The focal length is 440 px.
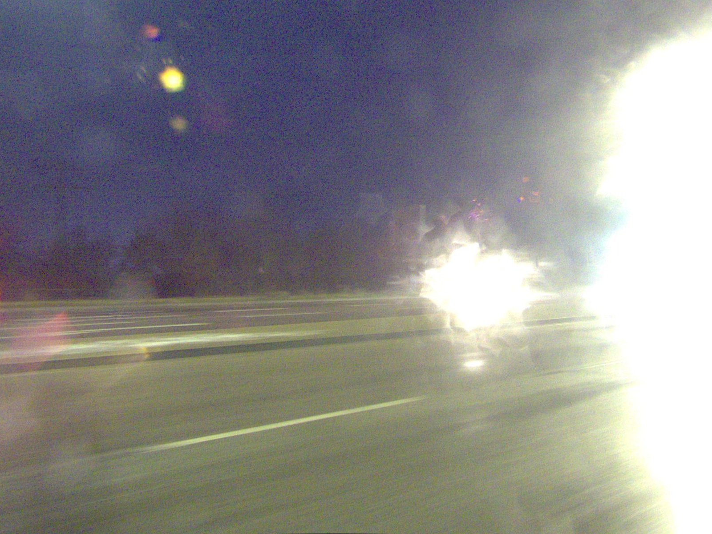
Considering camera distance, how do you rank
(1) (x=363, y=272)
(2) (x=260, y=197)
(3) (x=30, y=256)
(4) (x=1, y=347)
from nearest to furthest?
1. (4) (x=1, y=347)
2. (2) (x=260, y=197)
3. (1) (x=363, y=272)
4. (3) (x=30, y=256)

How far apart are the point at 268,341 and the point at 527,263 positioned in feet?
157

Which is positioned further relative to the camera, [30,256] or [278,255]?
[30,256]

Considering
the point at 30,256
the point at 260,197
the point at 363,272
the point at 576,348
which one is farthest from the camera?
the point at 30,256

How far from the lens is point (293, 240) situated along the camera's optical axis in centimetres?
3333

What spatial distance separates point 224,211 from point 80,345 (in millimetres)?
31070

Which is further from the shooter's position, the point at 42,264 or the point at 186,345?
the point at 42,264

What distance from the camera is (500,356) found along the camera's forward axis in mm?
7301

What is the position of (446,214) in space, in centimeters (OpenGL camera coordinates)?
(1033, 583, -5097)

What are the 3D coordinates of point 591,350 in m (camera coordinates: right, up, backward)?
(4.05, -1.39, -7.73)

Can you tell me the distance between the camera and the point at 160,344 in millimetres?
7008

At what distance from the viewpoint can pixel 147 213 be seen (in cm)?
3466

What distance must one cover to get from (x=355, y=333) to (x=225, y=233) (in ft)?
86.4

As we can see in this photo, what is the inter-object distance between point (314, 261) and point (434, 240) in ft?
40.7

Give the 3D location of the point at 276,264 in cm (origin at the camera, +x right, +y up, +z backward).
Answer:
(-599, 20, -3251)

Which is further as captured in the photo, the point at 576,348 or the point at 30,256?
the point at 30,256

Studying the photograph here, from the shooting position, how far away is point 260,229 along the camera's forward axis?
1280 inches

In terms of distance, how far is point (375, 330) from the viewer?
9.23 meters

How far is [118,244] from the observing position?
54.4 metres

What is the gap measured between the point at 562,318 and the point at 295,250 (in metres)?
23.5

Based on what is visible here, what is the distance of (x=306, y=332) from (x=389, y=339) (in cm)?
163

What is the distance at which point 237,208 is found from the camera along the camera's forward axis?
32.5 metres

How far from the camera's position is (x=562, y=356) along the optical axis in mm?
7270
